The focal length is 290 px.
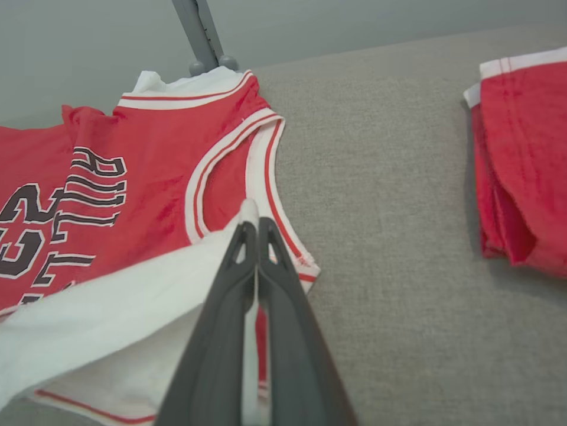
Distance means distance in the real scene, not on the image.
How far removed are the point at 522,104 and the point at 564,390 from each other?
0.151m

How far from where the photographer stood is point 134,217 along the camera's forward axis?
0.676 ft

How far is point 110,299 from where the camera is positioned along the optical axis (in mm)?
115

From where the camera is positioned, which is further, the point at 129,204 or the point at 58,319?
the point at 129,204

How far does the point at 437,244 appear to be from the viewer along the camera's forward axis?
169 millimetres

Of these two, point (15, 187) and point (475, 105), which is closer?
point (475, 105)

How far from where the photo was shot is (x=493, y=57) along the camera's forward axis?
272 millimetres

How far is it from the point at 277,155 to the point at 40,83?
2.705 ft

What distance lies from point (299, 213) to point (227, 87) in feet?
0.567

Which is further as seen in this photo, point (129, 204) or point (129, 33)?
point (129, 33)

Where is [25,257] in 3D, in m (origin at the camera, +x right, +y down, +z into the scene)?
(-0.200, 0.035, 0.204)

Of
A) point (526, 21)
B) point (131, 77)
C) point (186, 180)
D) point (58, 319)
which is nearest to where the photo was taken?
point (58, 319)

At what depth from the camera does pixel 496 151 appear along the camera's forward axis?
0.539 ft

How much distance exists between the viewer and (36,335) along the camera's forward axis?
10.8 cm

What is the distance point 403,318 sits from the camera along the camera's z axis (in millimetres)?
151

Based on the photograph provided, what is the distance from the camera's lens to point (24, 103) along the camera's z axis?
73.2cm

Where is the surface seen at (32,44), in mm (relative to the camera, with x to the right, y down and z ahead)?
(-575, -389, 595)

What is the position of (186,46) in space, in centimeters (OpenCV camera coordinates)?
(-20.7, -35.7, 59.8)

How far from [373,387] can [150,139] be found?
25.5cm

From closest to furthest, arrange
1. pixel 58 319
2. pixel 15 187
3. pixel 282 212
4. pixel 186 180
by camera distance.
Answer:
1. pixel 58 319
2. pixel 282 212
3. pixel 186 180
4. pixel 15 187

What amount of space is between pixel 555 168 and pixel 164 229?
226 millimetres

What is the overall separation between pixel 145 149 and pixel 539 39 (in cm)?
39.2

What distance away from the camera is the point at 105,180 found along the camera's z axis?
0.776 ft
